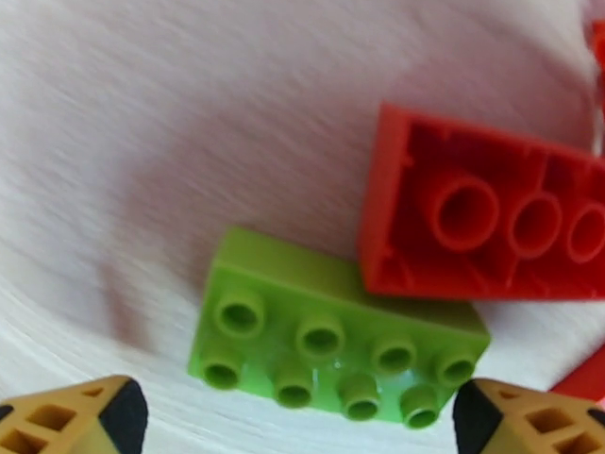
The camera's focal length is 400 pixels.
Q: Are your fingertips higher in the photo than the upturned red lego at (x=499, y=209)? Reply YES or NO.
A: NO
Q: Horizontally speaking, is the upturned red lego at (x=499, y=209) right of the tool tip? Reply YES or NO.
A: YES
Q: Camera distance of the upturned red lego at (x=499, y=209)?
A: 2.6 inches
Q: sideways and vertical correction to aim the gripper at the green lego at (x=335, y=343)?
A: 0.2 inches to the right; 1.1 inches up
